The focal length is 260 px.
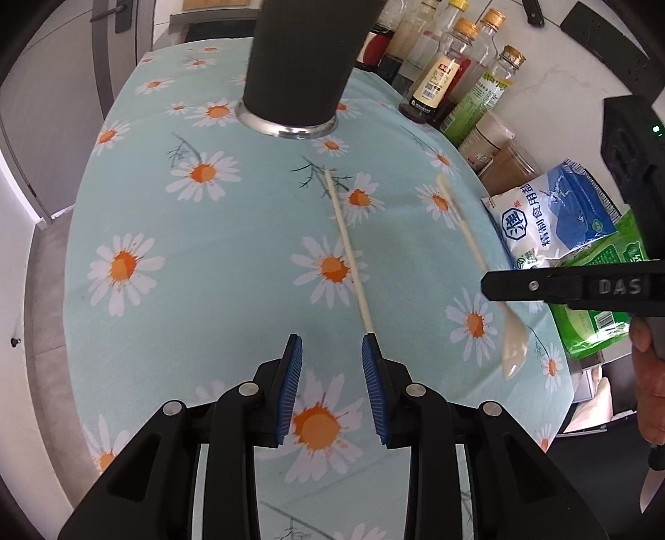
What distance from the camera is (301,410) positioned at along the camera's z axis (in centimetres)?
13.1

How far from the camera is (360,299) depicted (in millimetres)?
171

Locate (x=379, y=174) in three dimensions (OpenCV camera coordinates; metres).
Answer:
(0.045, -0.103, 0.239)

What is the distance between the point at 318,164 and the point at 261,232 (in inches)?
3.71

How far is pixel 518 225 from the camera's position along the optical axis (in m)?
0.243

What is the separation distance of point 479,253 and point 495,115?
0.213 meters

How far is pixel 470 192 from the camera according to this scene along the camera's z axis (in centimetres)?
28.7

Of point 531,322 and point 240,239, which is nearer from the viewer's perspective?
point 240,239

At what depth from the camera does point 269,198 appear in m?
0.186

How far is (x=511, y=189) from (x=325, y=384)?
305mm

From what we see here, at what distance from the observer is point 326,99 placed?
0.208m

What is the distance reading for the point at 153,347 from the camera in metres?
0.118

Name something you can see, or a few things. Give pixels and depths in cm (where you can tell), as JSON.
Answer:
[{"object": "black utensil holder", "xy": [308, 62], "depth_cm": 16.0}, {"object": "single cream chopstick", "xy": [347, 249], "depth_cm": 18.4}, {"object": "blue-white salt bag", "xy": [549, 216], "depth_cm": 22.9}, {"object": "green packet", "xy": [586, 331]}]

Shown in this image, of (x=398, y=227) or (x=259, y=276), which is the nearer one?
(x=259, y=276)

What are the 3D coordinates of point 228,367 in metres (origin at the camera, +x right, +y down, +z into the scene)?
(-0.059, 0.050, 0.129)

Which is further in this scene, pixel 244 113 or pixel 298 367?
pixel 244 113

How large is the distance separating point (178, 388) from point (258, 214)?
5.06 inches

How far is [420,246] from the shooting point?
0.212 meters
